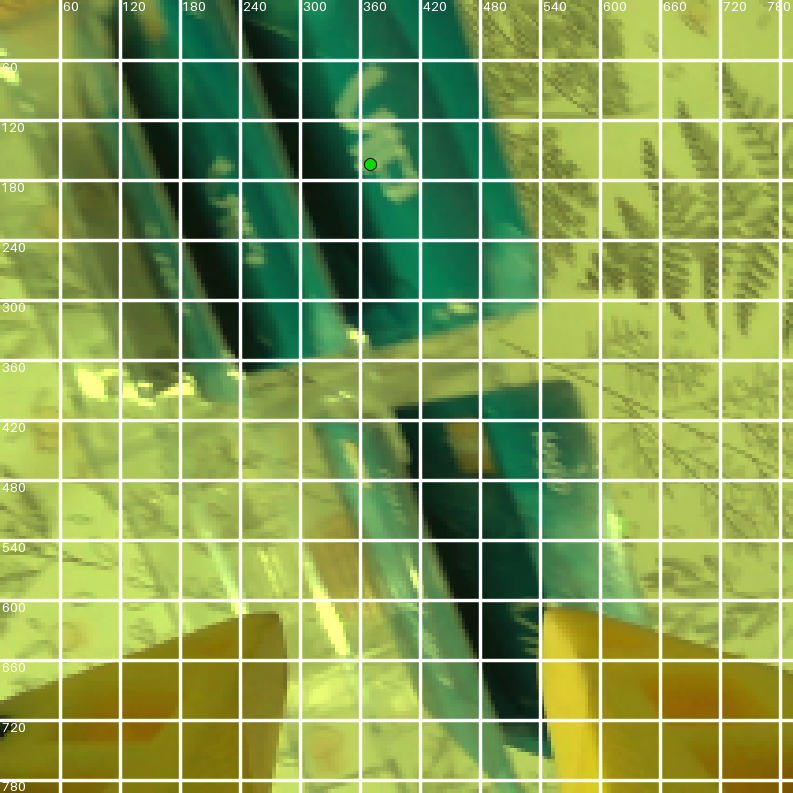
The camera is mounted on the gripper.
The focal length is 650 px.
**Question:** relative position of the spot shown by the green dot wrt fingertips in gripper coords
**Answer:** 0.007 meters left, 0.061 meters up and 0.048 meters forward

